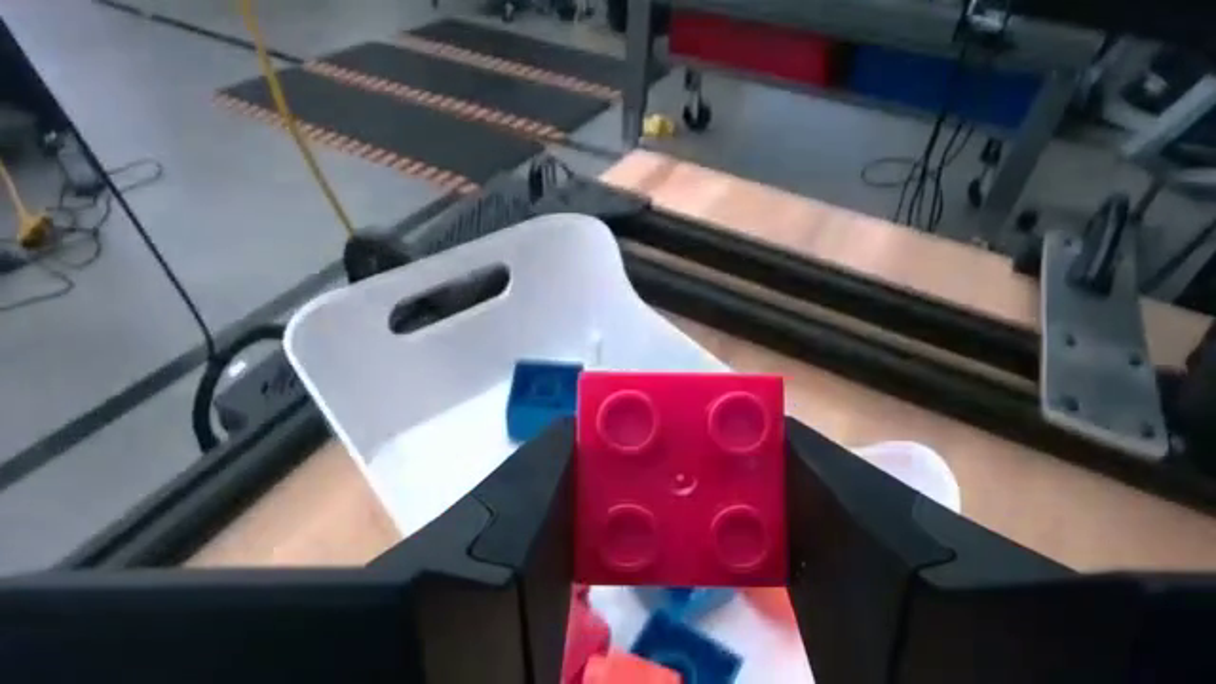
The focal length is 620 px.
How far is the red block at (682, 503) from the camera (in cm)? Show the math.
Actual size ~ 3.1 cm
Edge pixels: (682, 375), (682, 584)
Apparent size = 584 - 375 = 209 px
Distance from the camera = focal length * actual size / apparent size = 620 * 3.1 / 209 = 9.2 cm
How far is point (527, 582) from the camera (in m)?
0.064
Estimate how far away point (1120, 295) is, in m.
0.350
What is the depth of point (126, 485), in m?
1.107
